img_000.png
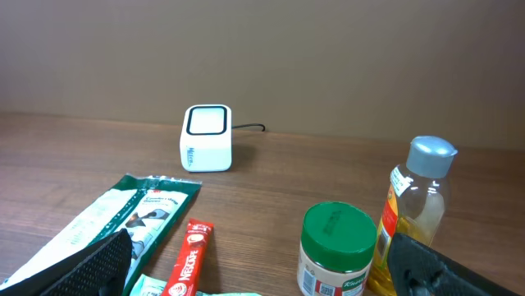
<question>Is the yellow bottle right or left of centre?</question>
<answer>Right.</answer>
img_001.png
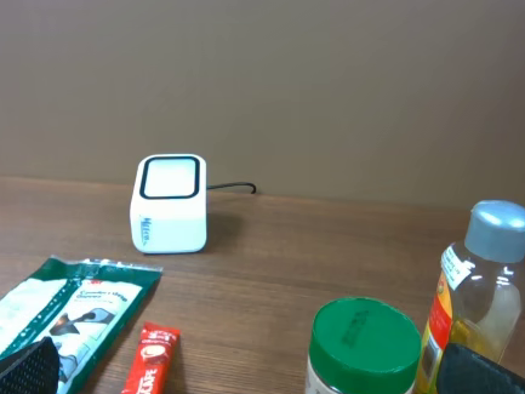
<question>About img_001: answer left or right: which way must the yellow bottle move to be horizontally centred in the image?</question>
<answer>Left.</answer>
